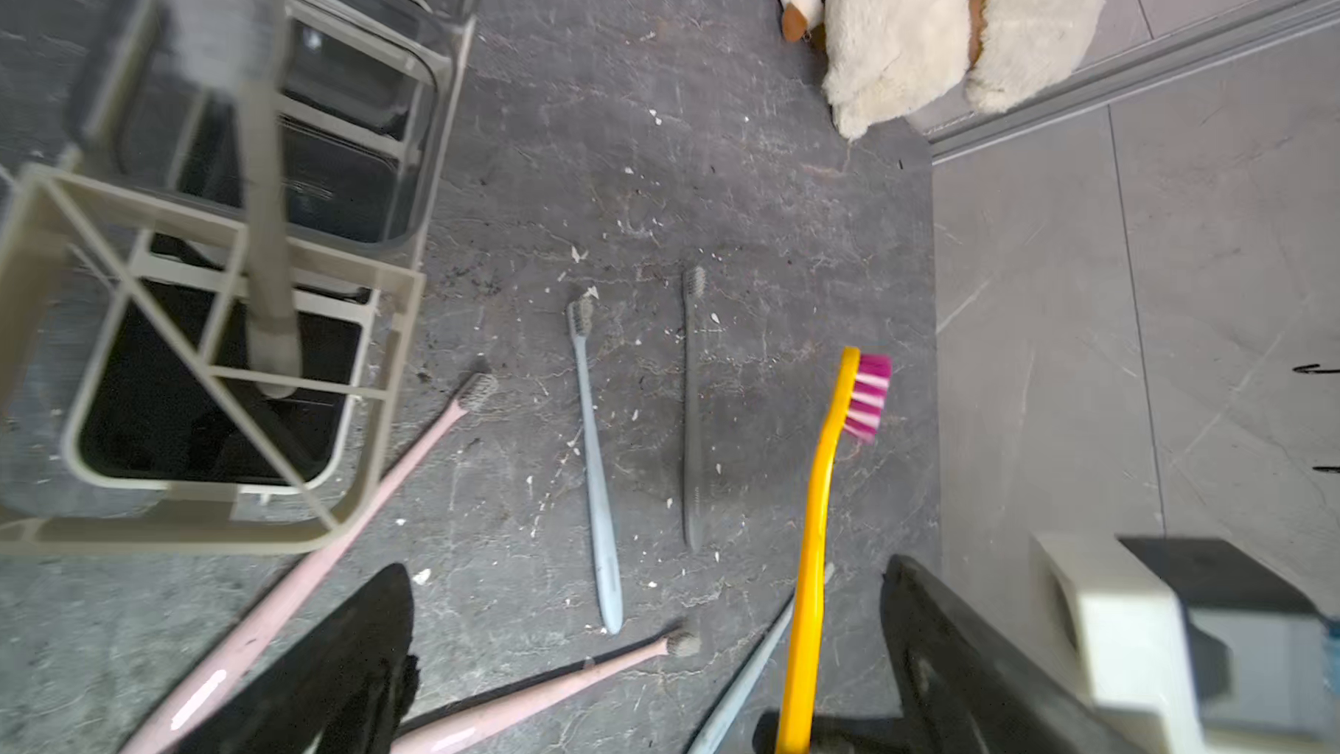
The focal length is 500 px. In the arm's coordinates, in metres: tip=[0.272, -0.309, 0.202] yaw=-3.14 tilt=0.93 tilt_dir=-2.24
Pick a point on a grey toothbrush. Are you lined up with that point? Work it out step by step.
Grey toothbrush: pixel (264, 198)
Going straight down, the gripper lands at: (399, 495)
Offset right in the picture ≈ -0.066 m
Offset up in the picture ≈ 0.076 m
Picture right, in the arm's axes = (cos(yaw), sin(yaw)) = (cos(-3.14), sin(-3.14)) = (-1.000, -0.002)
Picture up, in the arm's axes = (-sin(yaw), cos(yaw)) = (0.002, -1.000)
Move = offset right * picture right + offset up * picture up = -0.066 * (-1.000, -0.002) + 0.076 * (0.002, -1.000) = (0.066, -0.076) m
Target = tip + move = (0.272, -0.309) + (0.066, -0.076) = (0.338, -0.385) m
Distance to move = sqrt(0.066^2 + (-0.076)^2) = 0.101 m
Lined up (within 0.02 m)? 0.101 >= 0.02, so no
